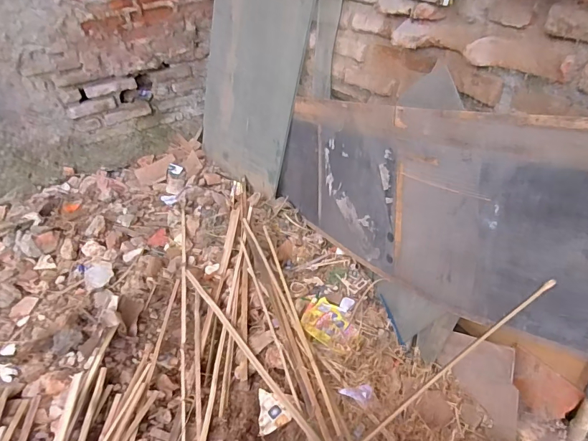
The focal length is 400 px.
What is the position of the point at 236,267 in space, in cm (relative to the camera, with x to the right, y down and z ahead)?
(-18.0, 15.7, 130.0)

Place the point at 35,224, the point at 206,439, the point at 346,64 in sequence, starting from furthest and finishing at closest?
the point at 35,224, the point at 346,64, the point at 206,439

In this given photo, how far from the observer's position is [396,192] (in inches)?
36.91

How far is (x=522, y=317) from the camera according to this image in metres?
0.762

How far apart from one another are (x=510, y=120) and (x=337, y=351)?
0.650 metres

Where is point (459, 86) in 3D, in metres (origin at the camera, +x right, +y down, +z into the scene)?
(0.374, -0.298, 0.910)

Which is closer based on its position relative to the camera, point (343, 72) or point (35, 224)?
point (343, 72)

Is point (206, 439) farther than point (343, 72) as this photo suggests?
No

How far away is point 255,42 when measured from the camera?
5.111 feet

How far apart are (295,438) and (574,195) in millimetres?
730

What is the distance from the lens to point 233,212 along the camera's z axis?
156.8 centimetres

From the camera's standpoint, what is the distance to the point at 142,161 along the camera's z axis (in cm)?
200.1

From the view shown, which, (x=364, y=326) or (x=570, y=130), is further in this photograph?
(x=364, y=326)

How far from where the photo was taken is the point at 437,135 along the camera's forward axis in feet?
2.599

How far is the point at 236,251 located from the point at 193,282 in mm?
186

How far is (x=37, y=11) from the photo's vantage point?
164.2cm

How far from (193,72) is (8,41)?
0.697 meters

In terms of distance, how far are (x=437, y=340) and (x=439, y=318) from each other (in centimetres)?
6.1

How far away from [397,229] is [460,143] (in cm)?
27.5

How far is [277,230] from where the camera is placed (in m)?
1.470

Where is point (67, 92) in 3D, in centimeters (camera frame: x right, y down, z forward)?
(-94.6, -53.2, 179.3)

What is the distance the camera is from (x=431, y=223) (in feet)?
2.805

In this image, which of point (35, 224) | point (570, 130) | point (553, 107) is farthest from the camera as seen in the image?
point (35, 224)
